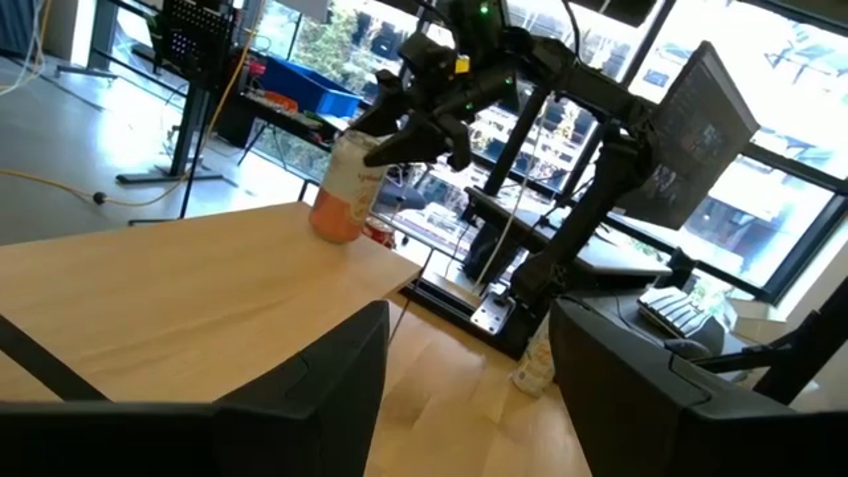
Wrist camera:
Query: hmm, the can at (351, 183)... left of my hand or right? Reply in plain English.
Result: Measured against the claw, the can at (351, 183) lies left.
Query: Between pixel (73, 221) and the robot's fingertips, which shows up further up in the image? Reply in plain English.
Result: In the image, pixel (73, 221) appears further up.
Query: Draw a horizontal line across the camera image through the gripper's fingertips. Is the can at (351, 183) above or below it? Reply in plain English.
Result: In the camera image, the can at (351, 183) is above the gripper's fingertips.
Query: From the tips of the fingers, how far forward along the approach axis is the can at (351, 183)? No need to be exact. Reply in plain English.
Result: Along the gripper's pointing direction, the can at (351, 183) lies ahead of the fingertips by 14 inches.
